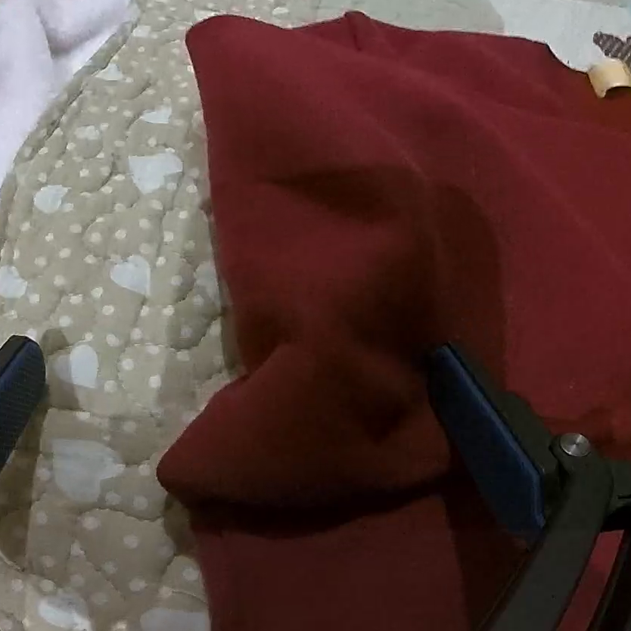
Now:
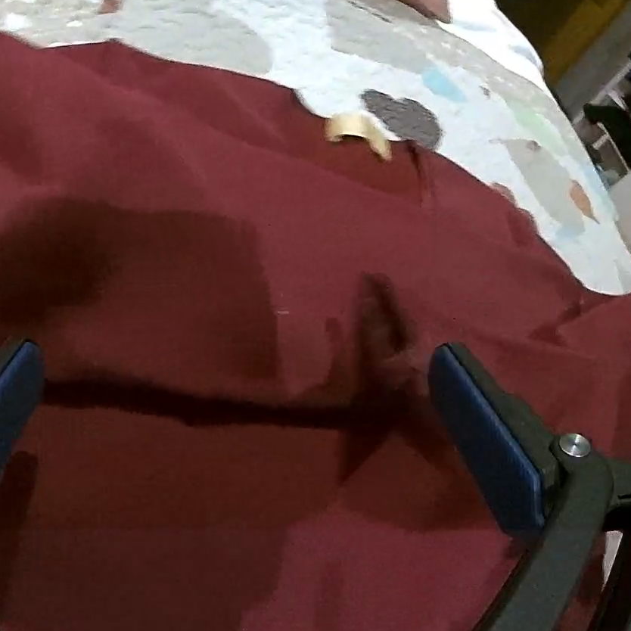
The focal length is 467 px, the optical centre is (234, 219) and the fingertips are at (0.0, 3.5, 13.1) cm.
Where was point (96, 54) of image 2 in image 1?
[342, 31]
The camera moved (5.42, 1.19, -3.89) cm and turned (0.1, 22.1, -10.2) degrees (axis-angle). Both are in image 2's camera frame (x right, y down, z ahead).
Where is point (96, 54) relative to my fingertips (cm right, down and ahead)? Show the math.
Same point in image 1: (342, 31)
Lens distortion: too large to triangulate
Estimated depth ~ 21.1 cm
Right of the camera ~ -6.8 cm
Down from the camera ~ -8.1 cm
Offset = (right, down, depth) - fingertips = (-6.8, -8.1, 21.1) - (0.0, 3.5, 13.1) = (-6.8, -11.6, 8.0) cm
Between the fingers? no
